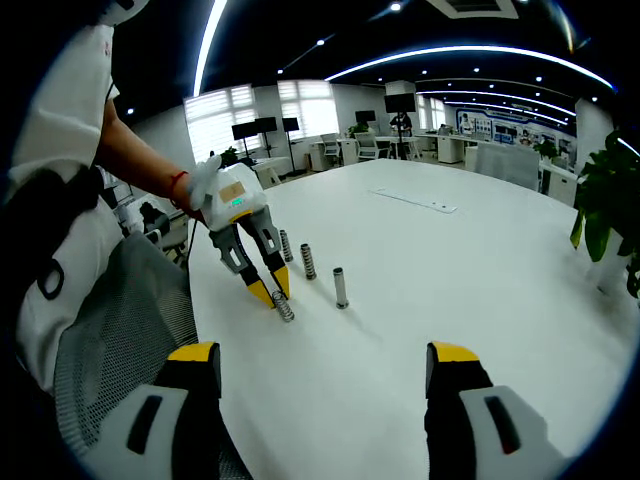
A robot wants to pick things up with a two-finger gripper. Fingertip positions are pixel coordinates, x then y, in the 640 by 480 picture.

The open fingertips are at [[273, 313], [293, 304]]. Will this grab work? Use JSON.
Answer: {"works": true}

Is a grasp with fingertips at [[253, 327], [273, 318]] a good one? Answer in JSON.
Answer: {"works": false, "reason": "misses"}

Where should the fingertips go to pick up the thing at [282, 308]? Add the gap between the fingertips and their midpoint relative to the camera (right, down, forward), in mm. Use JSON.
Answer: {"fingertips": [[264, 318], [302, 295]], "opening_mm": 64, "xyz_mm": [-55, 81, 280]}

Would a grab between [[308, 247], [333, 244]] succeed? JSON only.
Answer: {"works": false, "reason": "misses"}

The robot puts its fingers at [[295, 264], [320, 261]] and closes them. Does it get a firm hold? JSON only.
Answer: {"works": true}

